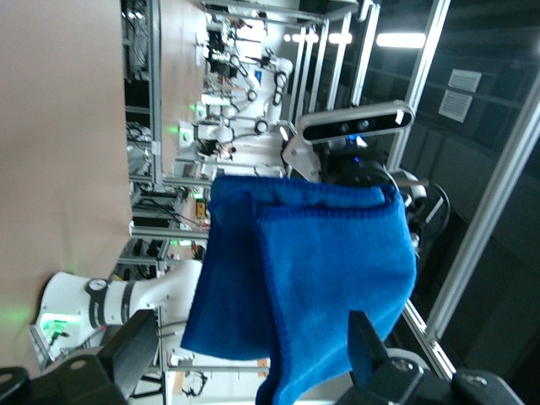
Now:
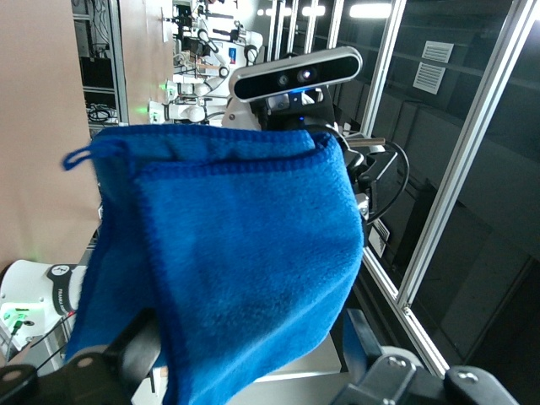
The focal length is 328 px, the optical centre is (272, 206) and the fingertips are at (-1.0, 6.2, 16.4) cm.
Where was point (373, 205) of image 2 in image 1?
[421, 243]
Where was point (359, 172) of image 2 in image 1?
[408, 213]
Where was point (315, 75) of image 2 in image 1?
[372, 125]
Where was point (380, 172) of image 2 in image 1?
[428, 215]
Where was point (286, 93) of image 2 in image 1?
[344, 136]
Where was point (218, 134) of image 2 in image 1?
[313, 187]
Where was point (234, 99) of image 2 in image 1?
[297, 138]
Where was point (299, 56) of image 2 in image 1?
[358, 106]
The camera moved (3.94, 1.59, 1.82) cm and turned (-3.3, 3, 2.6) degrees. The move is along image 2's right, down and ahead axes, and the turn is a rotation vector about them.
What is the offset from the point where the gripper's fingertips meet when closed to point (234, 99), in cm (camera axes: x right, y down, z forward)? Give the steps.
In image 1: (297, 138)
Lens distortion: small
Without the rotation = (297, 138) rotated by (3.3, -3, -2.6) degrees = (276, 118)
Shift in x = 276 - 234 = 42 px
Pixels from centre = 276 - 272 = 4 px
Depth = (focal length · move right - pixels from centre · move ahead) / shift = (328 · 3.94 - 4 · 1.82) / 42 = (1292.32 - 7.28) / 42 = 1285.04 / 42 = 30.6 cm
Right of the camera = (x - centre x) · depth / focal length = (234 - 272) · 30.6 / 328 = -3.5 cm
Down from the camera = (y - centre y) · depth / focal length = (99 - 206) · 30.6 / 328 = -10.0 cm
Offset = (right, down, depth) - fingertips = (-3.5, -10.0, 30.6) - (-1.0, 6.2, 16.4) = (-2.5, -16.2, 14.2) cm
Between the fingers? no
